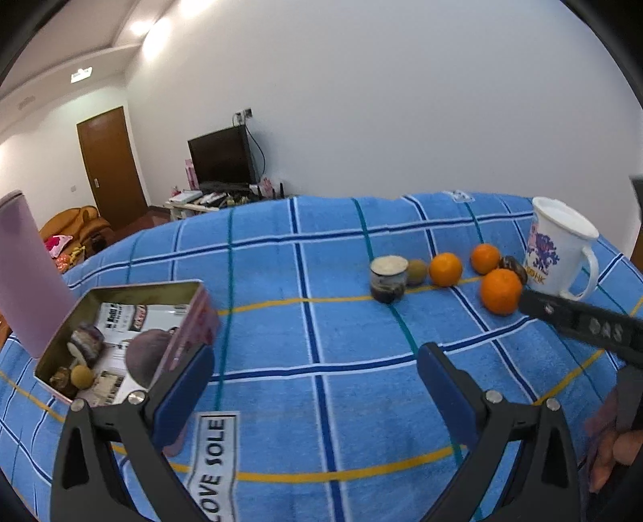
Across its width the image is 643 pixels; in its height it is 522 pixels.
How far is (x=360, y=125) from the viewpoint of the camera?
1094mm

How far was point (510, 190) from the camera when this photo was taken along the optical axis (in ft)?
2.669

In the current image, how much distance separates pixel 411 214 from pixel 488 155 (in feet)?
3.162

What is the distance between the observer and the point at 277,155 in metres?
1.510

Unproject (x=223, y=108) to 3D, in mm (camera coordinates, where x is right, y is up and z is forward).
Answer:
(-725, 1322, 1530)

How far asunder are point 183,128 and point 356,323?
2694mm

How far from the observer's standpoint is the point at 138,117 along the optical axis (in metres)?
2.399

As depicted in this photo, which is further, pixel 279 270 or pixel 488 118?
pixel 488 118

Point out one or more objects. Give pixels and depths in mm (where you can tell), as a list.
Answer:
- white mug (561,249)
- blue checked cloth (322,402): 150 mm
- greenish fruit (417,271): 238 mm
- purple fruit (147,355): 144 mm
- tin (193,285): 214 mm

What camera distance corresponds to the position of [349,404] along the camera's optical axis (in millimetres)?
148

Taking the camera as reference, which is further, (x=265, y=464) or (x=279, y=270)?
(x=279, y=270)

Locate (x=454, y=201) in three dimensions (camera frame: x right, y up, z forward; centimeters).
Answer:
(18.7, 9.8, 28.0)

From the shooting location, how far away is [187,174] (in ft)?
6.886

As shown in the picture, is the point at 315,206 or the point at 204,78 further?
the point at 204,78

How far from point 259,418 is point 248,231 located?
207mm

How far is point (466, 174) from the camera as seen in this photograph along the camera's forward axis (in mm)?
917

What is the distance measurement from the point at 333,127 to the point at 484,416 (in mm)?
1423

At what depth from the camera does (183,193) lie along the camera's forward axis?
6.789ft
